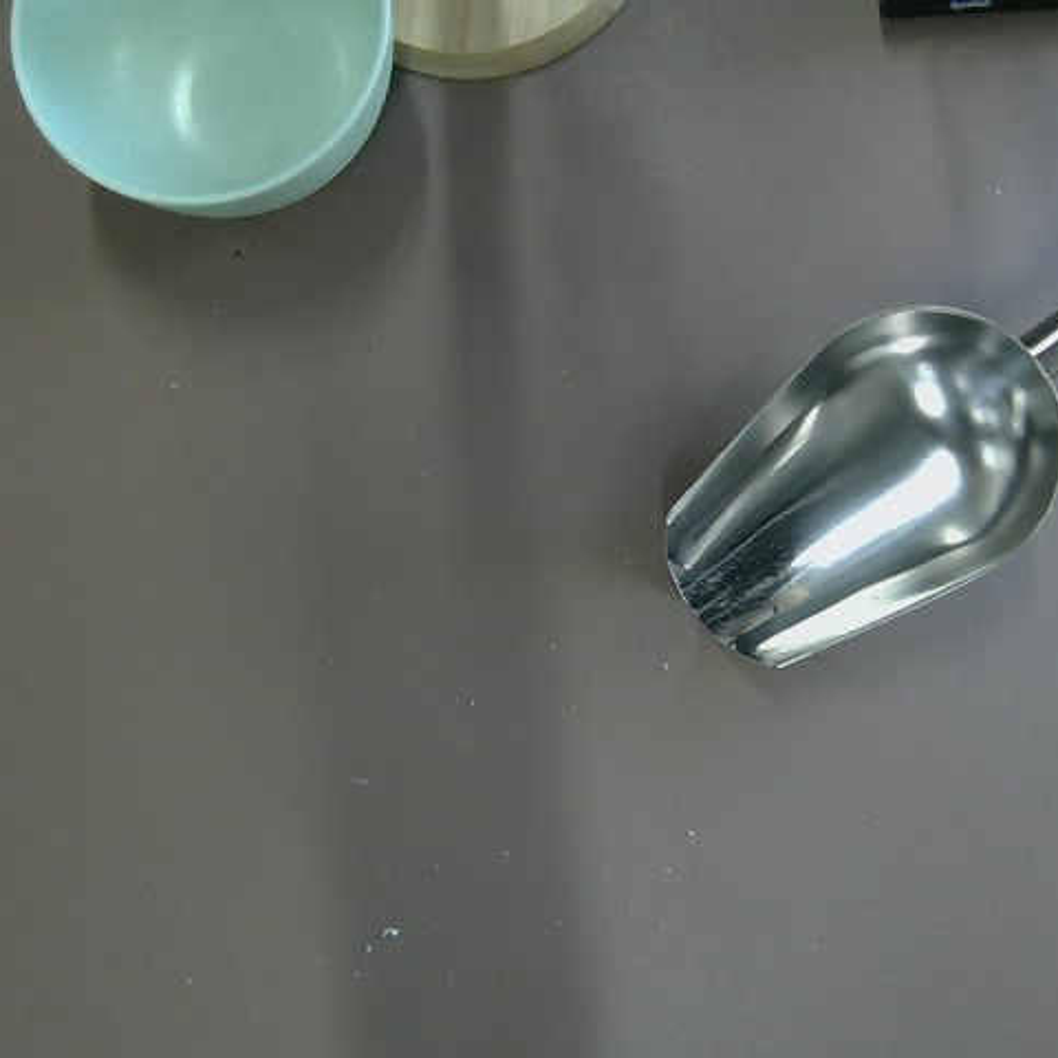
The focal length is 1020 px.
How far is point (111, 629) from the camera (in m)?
0.396
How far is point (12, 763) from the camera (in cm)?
39.4
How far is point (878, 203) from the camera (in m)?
0.400
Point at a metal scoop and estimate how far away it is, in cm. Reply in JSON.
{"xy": [904, 461], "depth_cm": 36.7}
